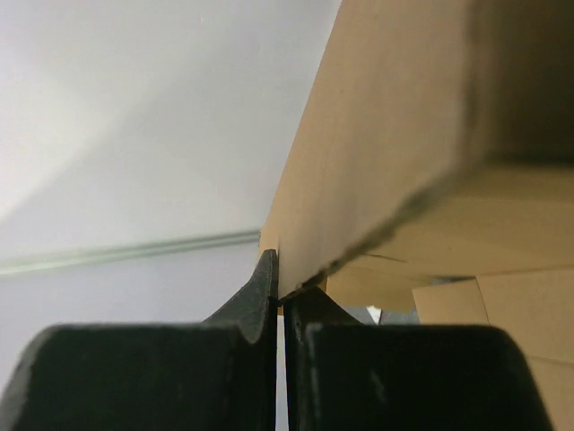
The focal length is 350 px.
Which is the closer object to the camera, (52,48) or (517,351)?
(517,351)

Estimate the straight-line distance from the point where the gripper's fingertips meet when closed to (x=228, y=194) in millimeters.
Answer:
709

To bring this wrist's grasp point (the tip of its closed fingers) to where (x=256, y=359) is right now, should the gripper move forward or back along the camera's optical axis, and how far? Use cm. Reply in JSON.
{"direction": "back", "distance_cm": 10.5}

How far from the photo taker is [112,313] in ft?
2.84

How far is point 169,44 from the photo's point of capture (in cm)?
51.1

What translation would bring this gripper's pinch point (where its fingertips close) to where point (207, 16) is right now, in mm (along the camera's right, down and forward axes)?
(-106, -296, 336)

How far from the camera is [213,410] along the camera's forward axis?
0.098 ft

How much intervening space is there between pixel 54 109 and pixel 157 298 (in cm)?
51.2

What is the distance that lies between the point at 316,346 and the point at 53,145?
737mm

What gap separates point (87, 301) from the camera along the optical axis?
2.871 feet

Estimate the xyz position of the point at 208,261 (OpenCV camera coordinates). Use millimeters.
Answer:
(-212, 126, 968)

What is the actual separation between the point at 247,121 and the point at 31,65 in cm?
33.6

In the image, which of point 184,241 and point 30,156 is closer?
point 30,156

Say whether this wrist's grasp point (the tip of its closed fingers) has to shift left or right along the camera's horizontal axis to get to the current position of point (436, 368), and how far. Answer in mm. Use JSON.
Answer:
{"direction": "right", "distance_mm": 16}

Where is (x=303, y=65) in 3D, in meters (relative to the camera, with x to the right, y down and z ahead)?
(0.030, -0.249, 0.577)

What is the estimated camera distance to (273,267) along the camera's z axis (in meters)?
0.12

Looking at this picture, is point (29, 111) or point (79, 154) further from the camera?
point (79, 154)

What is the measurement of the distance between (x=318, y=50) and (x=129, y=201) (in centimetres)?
52.7

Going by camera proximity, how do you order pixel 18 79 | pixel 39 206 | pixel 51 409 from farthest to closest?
pixel 39 206 → pixel 18 79 → pixel 51 409

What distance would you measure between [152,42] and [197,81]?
8.9 cm

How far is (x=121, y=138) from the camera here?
64.1 centimetres

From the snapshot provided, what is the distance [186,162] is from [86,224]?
32.5 centimetres

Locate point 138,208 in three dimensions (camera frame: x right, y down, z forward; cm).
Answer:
(-34.6, -1.7, 82.3)

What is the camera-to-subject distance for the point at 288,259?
0.12 m

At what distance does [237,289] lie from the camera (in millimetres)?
933

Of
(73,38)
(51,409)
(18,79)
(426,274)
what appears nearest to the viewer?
(51,409)

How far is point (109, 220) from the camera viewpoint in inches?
33.17
